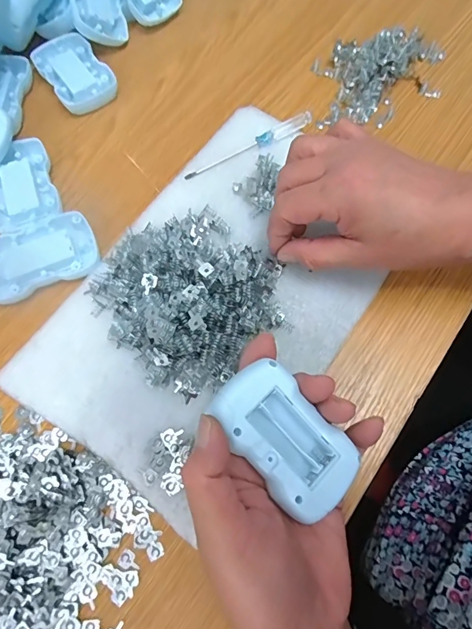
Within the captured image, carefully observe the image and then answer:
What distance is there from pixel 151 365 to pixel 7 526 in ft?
0.43

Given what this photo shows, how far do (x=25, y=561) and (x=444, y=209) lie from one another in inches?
12.73

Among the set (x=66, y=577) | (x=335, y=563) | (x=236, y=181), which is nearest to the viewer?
(x=335, y=563)

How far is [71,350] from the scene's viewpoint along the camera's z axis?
28.4 cm

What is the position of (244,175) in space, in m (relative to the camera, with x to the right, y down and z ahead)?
(0.007, -0.115, 0.333)

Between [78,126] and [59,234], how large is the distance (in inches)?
4.93

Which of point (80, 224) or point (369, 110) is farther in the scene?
point (369, 110)

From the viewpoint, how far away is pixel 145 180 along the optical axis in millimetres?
347

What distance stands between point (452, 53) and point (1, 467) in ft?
1.75

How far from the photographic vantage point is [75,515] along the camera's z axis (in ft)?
0.82

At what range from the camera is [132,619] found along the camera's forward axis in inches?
9.40

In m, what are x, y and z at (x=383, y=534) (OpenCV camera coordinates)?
(0.117, 0.175, 0.319)

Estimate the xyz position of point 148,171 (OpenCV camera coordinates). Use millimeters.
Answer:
(-76, -125, 350)

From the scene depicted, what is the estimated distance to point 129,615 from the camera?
239 mm

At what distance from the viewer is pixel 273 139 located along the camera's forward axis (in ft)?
1.13

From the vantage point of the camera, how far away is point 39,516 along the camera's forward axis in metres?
0.25

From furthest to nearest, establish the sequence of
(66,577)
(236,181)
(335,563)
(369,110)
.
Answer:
(369,110)
(236,181)
(66,577)
(335,563)

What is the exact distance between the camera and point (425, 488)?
32.0 cm

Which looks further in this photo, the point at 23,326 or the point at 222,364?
the point at 23,326

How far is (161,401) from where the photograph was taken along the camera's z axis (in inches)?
10.65

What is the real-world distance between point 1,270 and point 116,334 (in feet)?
0.36

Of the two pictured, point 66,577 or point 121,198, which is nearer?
point 66,577

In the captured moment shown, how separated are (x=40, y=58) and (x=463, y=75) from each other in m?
0.41
